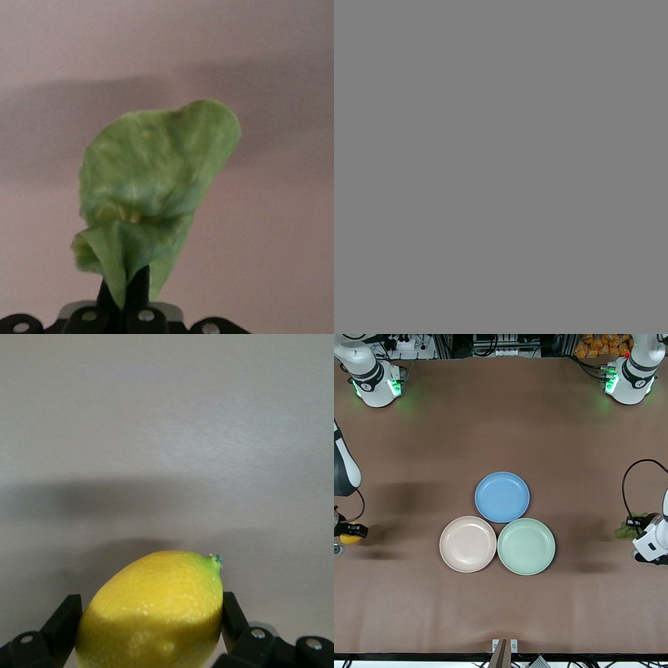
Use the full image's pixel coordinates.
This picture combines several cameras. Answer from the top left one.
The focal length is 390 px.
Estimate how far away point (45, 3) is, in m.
0.230
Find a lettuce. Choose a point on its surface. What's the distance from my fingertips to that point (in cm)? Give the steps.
Where the fingertips would meet: at (127, 296), depth: about 16.4 cm
Lettuce: at (151, 185), depth: about 15.6 cm
Ahead = object depth - fingertip depth = 15.6 - 16.4 = -0.8 cm
Right of the fingertips: about 1.0 cm
Down from the fingertips: about -4.8 cm
Distance = sqrt(ahead^2 + right^2 + down^2) = sqrt((-0.8)^2 + 1.0^2 + (-4.8)^2) = 5.0 cm
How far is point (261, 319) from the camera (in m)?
0.385
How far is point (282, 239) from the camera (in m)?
0.327
